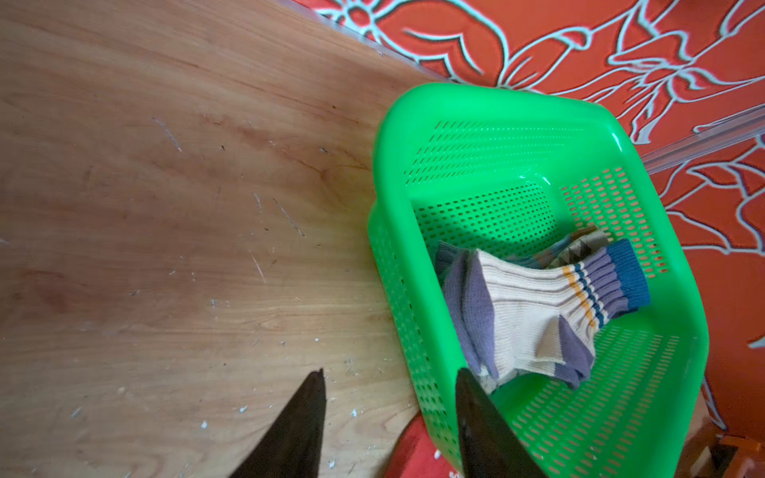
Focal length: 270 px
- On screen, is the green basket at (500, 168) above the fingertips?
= yes
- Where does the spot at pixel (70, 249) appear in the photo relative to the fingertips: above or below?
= above
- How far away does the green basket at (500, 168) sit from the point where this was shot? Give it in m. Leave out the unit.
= 0.296
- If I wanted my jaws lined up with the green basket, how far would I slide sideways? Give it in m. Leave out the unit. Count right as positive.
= 0.126
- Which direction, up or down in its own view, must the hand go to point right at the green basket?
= up
